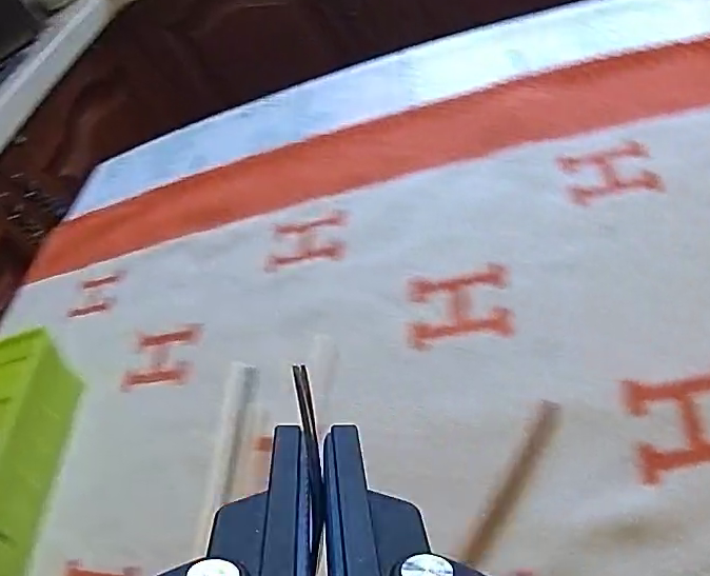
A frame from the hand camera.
**What's the distance from my viewpoint to the spot at (240,440)? (in centimetres) Just the number.**
28.9

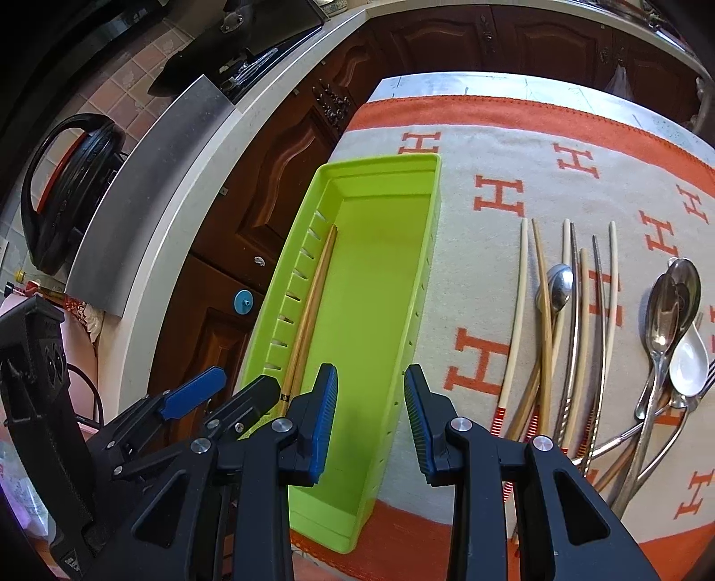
**What's the distance from my viewpoint to the spot at (532,225)? (in centimetres) Just the number.**
19.4

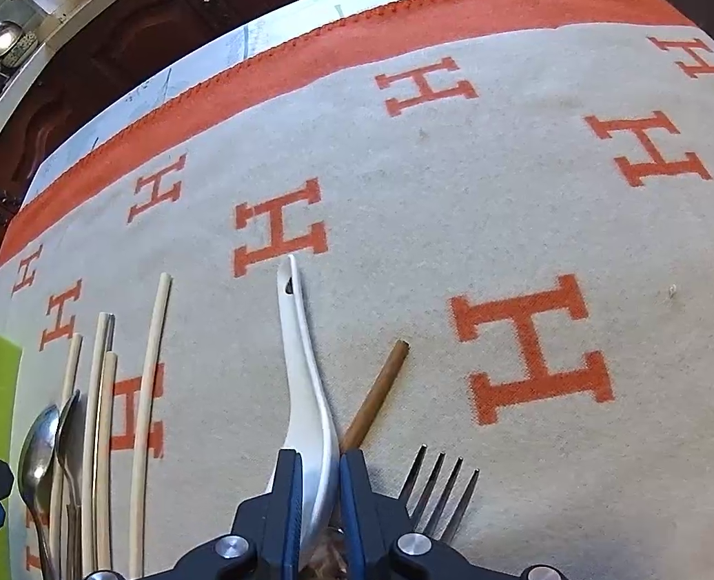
**What's the distance from my viewpoint to the spot at (252,269)? (in centimetres) Just the number.**
18.5

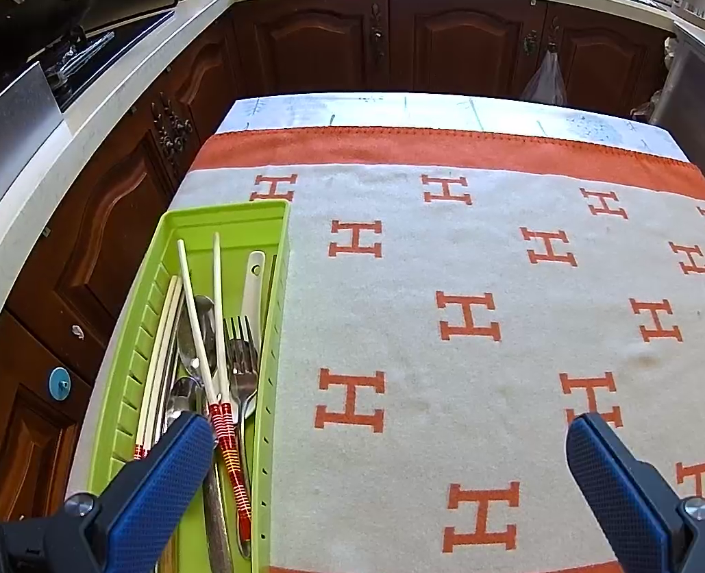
**What's the distance from my viewpoint to the spot at (666,410)? (in centimetres) Just the number.**
24.8

